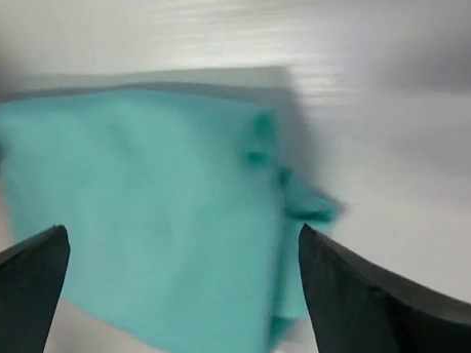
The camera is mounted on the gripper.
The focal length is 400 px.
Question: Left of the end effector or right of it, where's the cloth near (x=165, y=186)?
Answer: Left, as far as I can tell.

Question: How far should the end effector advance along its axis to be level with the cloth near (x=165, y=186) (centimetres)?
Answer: 6.9 cm more.

